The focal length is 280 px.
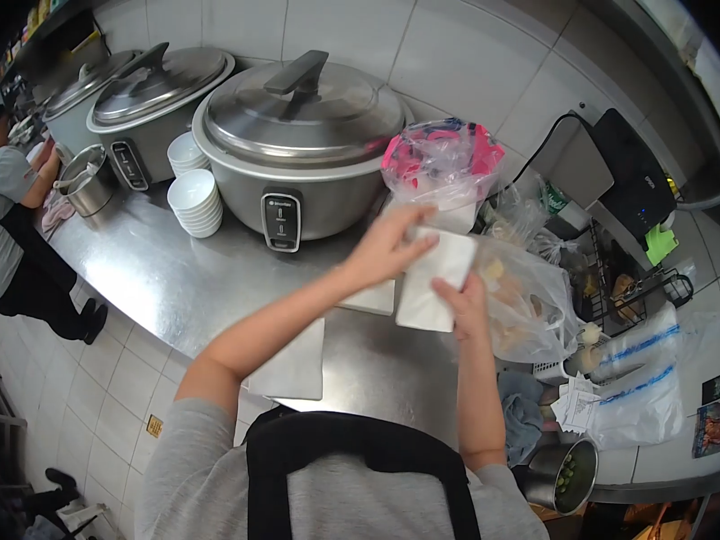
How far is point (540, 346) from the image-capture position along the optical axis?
0.464 meters

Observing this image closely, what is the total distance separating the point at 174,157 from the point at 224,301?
0.353m

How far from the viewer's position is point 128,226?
522mm

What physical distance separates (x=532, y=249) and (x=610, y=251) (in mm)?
250

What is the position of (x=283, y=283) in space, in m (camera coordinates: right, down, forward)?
(-0.160, 0.027, 0.568)

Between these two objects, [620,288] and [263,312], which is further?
[620,288]

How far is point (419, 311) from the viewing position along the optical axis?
36.6 cm

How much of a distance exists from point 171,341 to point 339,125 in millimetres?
510

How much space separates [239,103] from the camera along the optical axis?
1.234ft

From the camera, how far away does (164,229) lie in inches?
21.73

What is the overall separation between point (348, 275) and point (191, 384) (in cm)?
22.3

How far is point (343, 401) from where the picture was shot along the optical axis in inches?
18.74

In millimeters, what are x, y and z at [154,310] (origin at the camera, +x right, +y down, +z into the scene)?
(-426, 80, 452)

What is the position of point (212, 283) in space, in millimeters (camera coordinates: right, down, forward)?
(-310, 26, 523)

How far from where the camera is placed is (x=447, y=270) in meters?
0.348

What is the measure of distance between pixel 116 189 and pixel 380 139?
756 millimetres

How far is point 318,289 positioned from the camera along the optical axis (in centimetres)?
31.1

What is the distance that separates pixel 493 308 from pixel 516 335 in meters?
0.085

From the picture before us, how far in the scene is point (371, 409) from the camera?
47.5 centimetres

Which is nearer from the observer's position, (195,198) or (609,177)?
(609,177)
